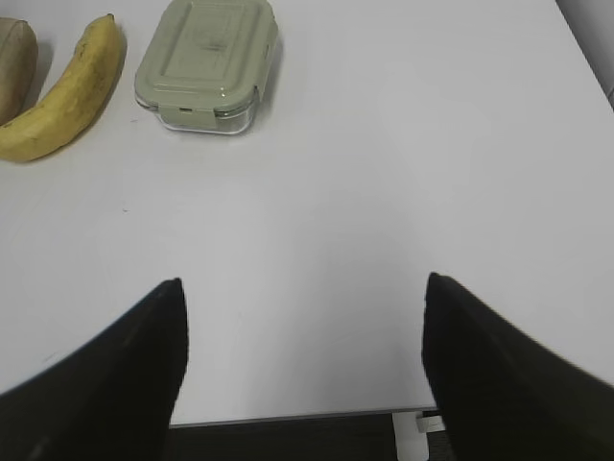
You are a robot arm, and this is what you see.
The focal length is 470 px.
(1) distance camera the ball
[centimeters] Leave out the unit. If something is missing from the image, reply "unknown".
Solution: unknown
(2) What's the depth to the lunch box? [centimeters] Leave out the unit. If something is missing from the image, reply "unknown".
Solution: 39.1
